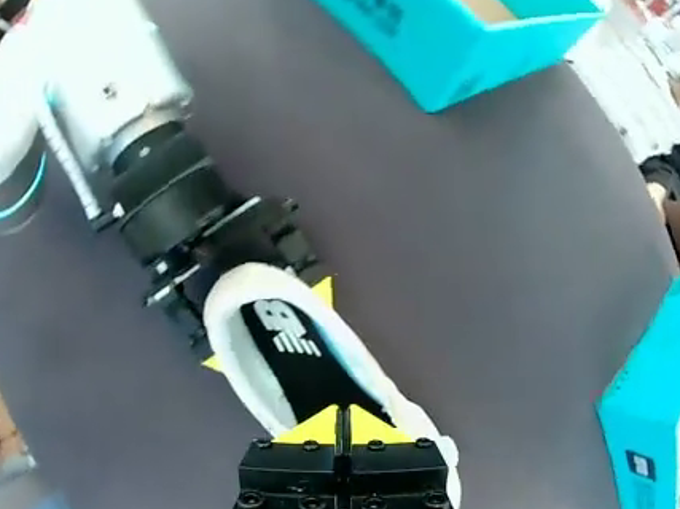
From the lens, the dark insole at (285, 342) is about 9.8 in away.
Of the surface at (400, 495) and the surface at (134, 385), the one sitting further away is the surface at (134, 385).
The surface at (408, 54) has a depth from the camera of 11.7 in.
The depth of the surface at (392, 23) is 11.1 in.
The distance of the dark insole at (285, 342) from the surface at (548, 474) is about 14.3 in.
The surface at (276, 161) sits 12.4 in from the camera.
The surface at (548, 474) has a depth from the camera of 11.3 in.
Looking through the camera, the surface at (164, 482) is about 9.8 in away.
